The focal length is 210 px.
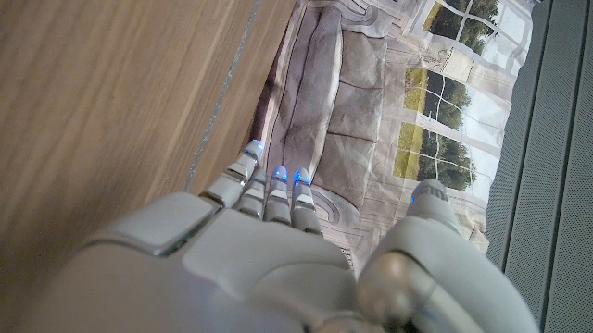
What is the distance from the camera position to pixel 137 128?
17.6 centimetres

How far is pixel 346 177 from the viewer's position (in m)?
0.616

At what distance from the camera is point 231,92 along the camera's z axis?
1.186 feet

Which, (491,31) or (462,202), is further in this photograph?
(491,31)

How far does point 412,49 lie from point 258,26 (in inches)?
23.00

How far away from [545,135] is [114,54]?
1.989 meters

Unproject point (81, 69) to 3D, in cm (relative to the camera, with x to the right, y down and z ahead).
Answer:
(-12.6, -5.5, 11.8)

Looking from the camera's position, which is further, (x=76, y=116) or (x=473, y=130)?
(x=473, y=130)

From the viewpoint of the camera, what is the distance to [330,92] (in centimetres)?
65.6

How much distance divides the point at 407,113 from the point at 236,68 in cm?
49.9

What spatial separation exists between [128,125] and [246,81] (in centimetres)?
30.1

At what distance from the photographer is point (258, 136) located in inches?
22.86

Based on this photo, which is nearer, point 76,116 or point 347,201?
point 76,116

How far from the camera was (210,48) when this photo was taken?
0.805 ft

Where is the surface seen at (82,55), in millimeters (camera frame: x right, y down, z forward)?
(-123, -62, 117)

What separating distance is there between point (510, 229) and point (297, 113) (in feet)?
4.735

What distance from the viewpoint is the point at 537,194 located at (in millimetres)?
1218

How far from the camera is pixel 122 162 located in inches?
6.80

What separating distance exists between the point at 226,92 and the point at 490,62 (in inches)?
37.11

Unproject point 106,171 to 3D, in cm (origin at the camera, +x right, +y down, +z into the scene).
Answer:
(-15.0, -0.2, 15.9)

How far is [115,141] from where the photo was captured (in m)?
0.158

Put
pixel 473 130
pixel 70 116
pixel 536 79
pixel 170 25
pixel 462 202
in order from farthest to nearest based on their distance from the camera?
pixel 536 79
pixel 473 130
pixel 462 202
pixel 170 25
pixel 70 116

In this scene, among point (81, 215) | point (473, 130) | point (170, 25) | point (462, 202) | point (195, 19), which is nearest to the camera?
point (81, 215)
